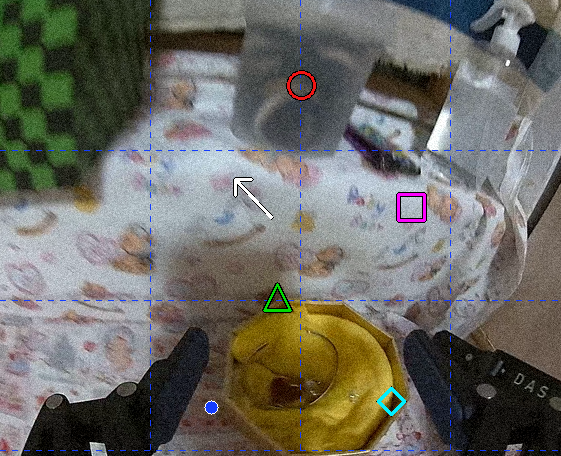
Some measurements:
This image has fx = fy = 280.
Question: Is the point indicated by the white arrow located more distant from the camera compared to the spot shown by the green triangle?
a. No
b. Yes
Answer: a

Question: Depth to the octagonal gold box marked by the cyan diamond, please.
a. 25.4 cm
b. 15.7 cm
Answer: b

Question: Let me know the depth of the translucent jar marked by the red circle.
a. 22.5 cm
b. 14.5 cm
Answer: b

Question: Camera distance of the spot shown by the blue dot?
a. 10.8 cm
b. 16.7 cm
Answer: b

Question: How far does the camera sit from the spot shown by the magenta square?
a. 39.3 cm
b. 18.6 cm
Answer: b

